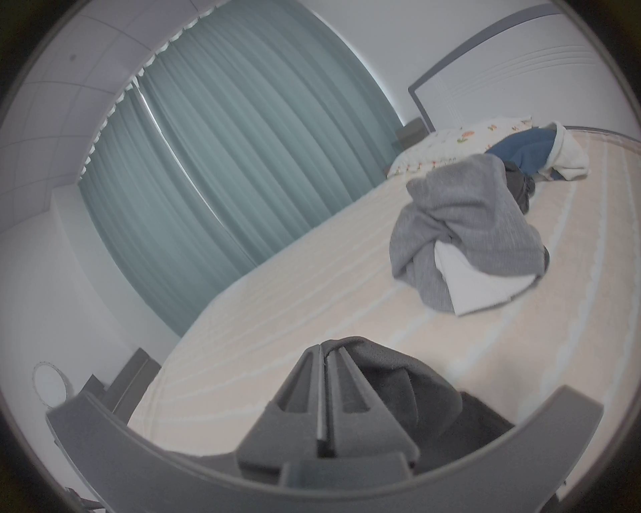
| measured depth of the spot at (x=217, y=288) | 1.60 m |
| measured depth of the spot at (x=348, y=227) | 0.70 m |
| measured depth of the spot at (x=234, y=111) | 1.02 m |
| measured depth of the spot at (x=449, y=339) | 0.15 m |
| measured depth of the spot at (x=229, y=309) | 0.76 m |
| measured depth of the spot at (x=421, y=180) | 0.22 m |
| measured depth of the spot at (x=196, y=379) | 0.36 m |
